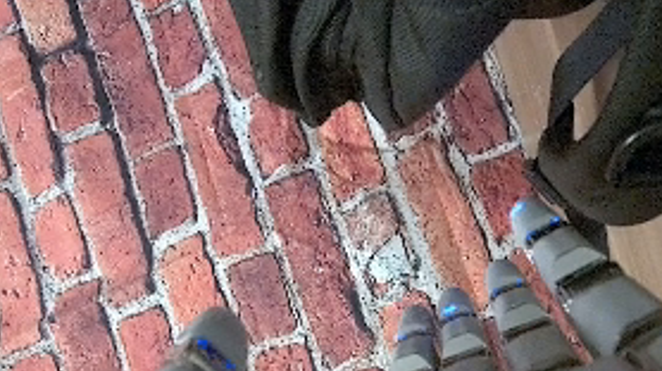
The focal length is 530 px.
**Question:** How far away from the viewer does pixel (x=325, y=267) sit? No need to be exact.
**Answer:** around 22 inches

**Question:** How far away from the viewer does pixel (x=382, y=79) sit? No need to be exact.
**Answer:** around 8 inches

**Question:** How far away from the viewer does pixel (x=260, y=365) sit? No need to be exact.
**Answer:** around 22 inches

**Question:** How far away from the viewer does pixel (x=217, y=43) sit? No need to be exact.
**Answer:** around 25 inches

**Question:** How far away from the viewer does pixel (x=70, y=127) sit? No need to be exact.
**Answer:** around 26 inches

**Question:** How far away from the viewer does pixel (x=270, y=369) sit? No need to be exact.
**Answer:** around 21 inches

